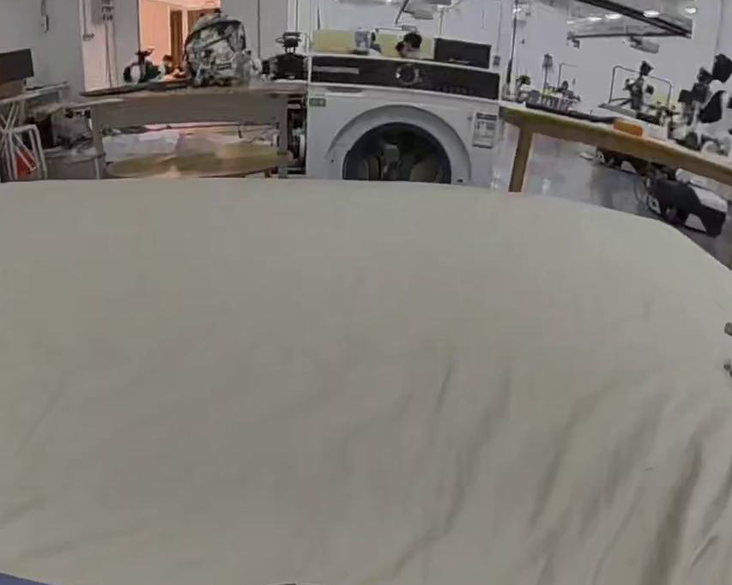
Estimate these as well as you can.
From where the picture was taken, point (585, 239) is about 84.1 cm away.
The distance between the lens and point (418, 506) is 29.3 cm.
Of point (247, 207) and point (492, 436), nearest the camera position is point (492, 436).
